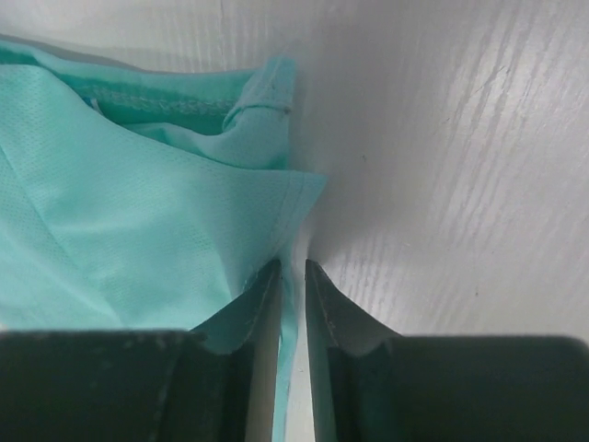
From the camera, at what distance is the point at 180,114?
0.406 feet

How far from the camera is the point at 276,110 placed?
0.112 m

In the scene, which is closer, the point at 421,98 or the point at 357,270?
the point at 421,98

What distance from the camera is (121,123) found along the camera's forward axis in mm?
131

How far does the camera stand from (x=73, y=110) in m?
0.127

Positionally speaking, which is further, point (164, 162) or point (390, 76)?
point (164, 162)

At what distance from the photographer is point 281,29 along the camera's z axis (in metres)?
0.105

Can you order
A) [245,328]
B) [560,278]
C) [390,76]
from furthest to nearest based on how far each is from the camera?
1. [560,278]
2. [390,76]
3. [245,328]

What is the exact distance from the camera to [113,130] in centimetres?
12.6

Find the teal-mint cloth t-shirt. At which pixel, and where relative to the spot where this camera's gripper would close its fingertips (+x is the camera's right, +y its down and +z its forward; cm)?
(139, 212), offset (-6.0, -2.3, -0.8)

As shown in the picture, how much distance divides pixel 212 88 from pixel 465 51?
0.076m

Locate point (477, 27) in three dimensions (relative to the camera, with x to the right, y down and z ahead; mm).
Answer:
(47, -52, 92)

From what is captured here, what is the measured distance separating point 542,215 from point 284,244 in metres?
0.088

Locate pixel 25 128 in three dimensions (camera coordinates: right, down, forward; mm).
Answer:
(-101, -36, 133)

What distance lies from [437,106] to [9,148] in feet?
0.514

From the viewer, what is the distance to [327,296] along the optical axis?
0.105 meters

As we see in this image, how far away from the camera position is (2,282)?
0.604ft

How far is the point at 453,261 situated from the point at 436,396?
0.351 ft
